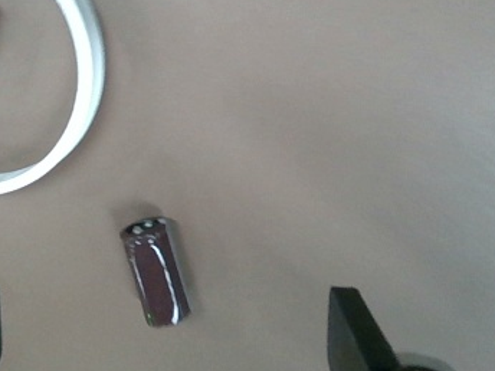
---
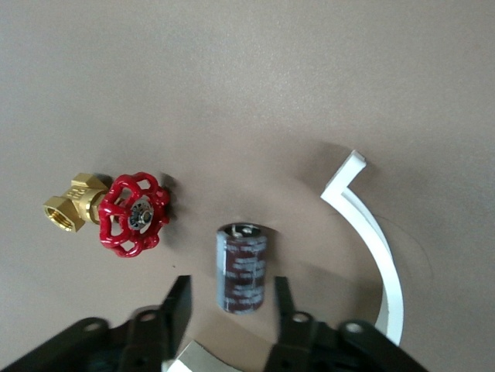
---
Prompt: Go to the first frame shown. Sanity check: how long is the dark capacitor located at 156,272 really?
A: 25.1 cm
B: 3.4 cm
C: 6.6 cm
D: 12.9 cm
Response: C

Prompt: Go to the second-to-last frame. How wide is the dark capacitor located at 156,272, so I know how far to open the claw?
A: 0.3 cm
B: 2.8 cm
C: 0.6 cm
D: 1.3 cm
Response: B

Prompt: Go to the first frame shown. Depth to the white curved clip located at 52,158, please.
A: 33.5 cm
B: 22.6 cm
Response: A

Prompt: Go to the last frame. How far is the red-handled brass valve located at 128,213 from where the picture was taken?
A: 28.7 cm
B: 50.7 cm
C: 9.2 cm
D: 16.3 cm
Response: D

